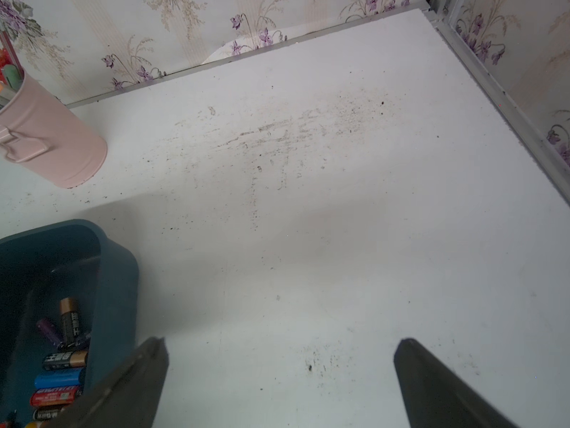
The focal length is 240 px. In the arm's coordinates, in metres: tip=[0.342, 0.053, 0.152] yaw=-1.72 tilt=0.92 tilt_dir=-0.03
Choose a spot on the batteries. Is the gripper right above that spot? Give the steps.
Batteries: pixel (61, 379)
Going straight down, the gripper lands at: (299, 343)
Error right in the image ≈ -0.228 m
Error up in the image ≈ -0.030 m
Image right, in the arm's axes = (cos(yaw), sin(yaw)) = (cos(-1.72), sin(-1.72)) = (-0.149, -0.989)
Image up, in the arm's axes = (-sin(yaw), cos(yaw)) = (0.989, -0.149)
Move = error right · image right + error up · image up = -0.228 · (-0.149, -0.989) + (-0.030) · (0.989, -0.149) = (0.004, 0.230) m
Target = tip + move = (0.342, 0.053) + (0.004, 0.230) = (0.346, 0.283) m
Distance to move = √(0.004² + 0.230²) = 0.230 m
Lined up (within 0.02 m)? 0.230 ≥ 0.02, so no
